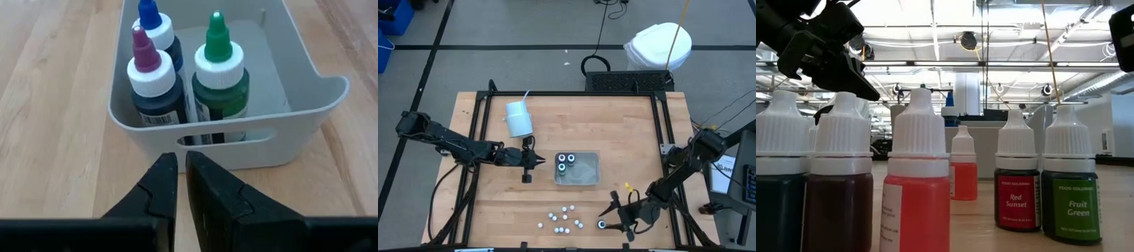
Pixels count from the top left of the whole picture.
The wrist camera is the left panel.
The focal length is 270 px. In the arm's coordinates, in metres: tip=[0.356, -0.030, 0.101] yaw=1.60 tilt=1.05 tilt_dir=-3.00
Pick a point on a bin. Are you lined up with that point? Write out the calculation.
Bin: pixel (302, 116)
Spot straight below the gripper: (198, 237)
Error right in the image ≈ 0.066 m
Error up in the image ≈ 0.036 m
Image right, in the arm's axes = (cos(yaw), sin(yaw)) = (cos(1.60), sin(1.60)) = (-0.029, 1.000)
Image up, in the arm's axes = (-sin(yaw), cos(yaw)) = (-1.000, -0.029)
Move = error right × image right + error up × image up = 0.066 × (-0.029, 1.000) + 0.036 × (-1.000, -0.029) = (-0.038, 0.065) m
Target = tip + move = (0.356, -0.030) + (-0.038, 0.065) = (0.318, 0.035) m
Length of the move = √((-0.038)² + 0.065²) = 0.075 m
Lined up (within 0.02 m)? 0.075 ≥ 0.02, so no
